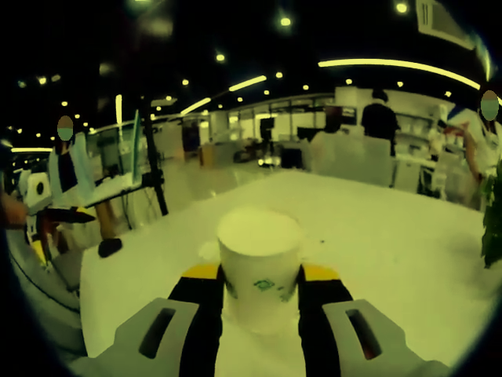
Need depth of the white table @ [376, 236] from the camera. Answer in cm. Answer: The camera is 36.4 cm from the white table @ [376, 236].
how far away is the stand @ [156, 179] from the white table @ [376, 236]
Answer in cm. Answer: About 82.1 cm apart.
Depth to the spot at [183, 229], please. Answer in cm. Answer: I'd say 47.4 cm.
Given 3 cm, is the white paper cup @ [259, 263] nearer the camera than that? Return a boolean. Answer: False
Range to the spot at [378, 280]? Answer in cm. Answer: It's 23.1 cm away.
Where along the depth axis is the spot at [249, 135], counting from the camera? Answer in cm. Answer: Depth: 564.6 cm.
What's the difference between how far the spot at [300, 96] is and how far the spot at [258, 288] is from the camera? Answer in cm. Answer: Estimated 479.1 cm.
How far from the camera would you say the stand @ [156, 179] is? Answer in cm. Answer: About 61.2 cm from the camera.
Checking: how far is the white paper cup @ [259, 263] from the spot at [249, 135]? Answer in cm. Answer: Approximately 592.5 cm.
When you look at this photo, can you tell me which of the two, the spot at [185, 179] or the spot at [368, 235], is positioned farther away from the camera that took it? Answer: The spot at [185, 179], it's more distant.
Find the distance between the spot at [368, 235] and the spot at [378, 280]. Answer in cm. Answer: Around 16.8 cm.
